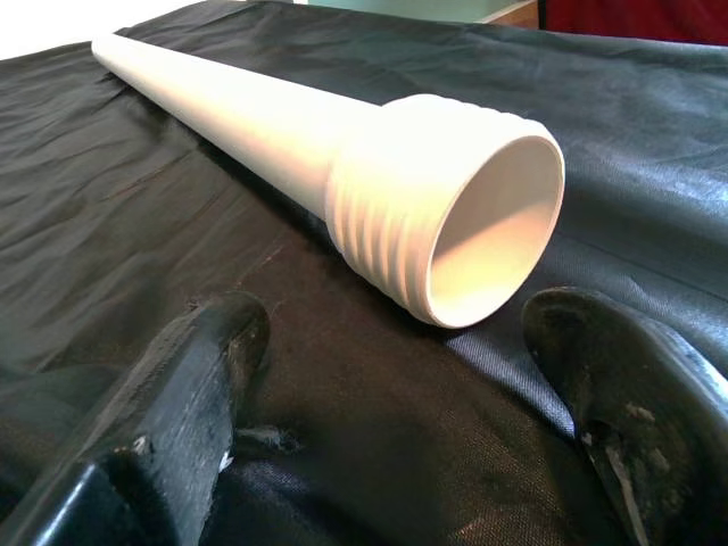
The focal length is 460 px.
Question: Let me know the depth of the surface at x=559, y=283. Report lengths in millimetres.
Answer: Around 124 millimetres.

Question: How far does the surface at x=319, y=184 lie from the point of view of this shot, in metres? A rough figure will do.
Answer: 0.12 metres.

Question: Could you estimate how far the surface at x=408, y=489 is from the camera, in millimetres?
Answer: 92 millimetres, roughly.

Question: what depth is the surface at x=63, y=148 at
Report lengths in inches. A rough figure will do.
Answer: 11 inches or so.

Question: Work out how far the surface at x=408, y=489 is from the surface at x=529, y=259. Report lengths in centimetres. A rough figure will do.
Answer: Approximately 6 centimetres.

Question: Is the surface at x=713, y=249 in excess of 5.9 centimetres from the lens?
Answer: Yes.

